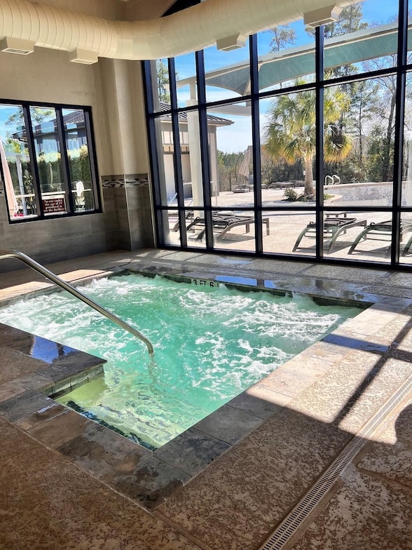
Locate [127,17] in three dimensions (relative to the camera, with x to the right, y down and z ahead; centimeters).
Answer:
(-134, -439, 754)

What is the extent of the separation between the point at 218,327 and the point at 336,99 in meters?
3.47

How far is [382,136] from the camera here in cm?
546

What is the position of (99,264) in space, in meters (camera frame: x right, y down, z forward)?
(-1.70, -0.16, 7.07)

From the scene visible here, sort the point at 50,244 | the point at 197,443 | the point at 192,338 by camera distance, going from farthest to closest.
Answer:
1. the point at 50,244
2. the point at 192,338
3. the point at 197,443

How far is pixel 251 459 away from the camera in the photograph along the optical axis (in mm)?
2099

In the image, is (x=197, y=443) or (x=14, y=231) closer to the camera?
(x=197, y=443)

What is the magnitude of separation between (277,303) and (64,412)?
2.79 m

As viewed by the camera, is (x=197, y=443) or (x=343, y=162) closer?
(x=197, y=443)

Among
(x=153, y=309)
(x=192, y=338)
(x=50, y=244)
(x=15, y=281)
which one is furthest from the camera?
(x=50, y=244)

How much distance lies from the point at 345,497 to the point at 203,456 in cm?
68

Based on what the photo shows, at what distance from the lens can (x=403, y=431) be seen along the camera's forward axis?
224 cm

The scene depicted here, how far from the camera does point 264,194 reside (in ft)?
21.8

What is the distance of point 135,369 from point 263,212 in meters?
3.77

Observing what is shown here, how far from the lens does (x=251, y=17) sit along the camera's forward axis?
15.1ft

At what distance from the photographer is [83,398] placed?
3.11 metres

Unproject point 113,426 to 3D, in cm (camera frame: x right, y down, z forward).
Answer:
(-59, 97, 285)

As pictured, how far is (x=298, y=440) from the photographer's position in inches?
87.0

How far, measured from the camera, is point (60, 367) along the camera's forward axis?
129 inches

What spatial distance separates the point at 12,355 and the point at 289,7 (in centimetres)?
412

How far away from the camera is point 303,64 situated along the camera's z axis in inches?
233

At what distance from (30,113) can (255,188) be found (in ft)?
12.4

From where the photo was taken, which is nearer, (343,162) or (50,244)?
(343,162)
